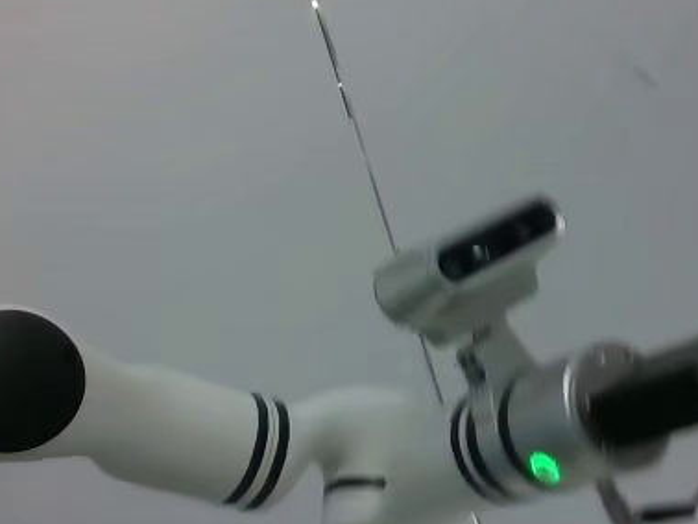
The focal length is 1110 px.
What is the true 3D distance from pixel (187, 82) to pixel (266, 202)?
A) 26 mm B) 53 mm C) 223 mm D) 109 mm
D)
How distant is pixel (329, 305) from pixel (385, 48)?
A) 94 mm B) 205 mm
B)
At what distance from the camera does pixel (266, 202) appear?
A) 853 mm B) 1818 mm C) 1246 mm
A)
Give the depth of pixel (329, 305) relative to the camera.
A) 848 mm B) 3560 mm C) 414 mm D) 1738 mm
A)
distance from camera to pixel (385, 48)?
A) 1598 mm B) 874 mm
B)
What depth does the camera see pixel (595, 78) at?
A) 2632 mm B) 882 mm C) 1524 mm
B)
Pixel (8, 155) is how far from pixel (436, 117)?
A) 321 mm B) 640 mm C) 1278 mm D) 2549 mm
A)
